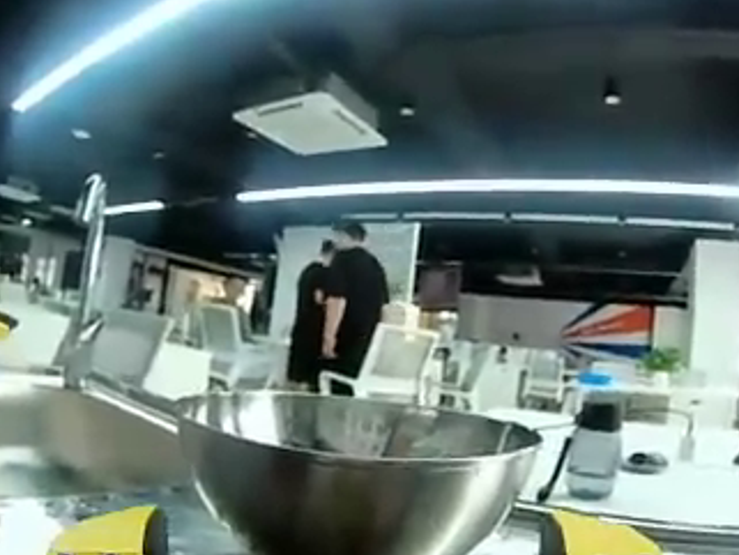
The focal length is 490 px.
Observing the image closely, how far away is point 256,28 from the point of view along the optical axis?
8.661 feet

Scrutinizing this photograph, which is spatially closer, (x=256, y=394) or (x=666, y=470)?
(x=256, y=394)

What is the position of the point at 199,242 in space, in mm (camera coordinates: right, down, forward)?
(-1894, -387, 5204)

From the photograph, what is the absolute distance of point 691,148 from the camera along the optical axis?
3043 mm

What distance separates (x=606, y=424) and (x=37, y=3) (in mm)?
3445

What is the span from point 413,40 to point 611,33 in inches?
45.29

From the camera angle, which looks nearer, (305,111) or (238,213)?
(305,111)

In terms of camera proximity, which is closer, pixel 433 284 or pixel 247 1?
pixel 247 1

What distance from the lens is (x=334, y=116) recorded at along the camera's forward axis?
3.425 meters

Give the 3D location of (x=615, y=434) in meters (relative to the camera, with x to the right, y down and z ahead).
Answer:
(0.311, 0.197, 0.539)

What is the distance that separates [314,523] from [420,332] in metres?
2.537

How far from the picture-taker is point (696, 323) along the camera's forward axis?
4178 mm

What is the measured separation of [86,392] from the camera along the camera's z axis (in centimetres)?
62.3

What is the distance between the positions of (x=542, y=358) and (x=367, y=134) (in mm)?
3063

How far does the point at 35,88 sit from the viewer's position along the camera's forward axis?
3087mm

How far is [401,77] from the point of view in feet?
9.889

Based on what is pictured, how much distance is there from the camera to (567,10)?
83.43 inches

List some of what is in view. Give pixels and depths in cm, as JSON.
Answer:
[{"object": "steel bowl", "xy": [351, 489], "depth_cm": 16.7}, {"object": "dark bottle", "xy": [602, 441], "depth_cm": 53.8}]
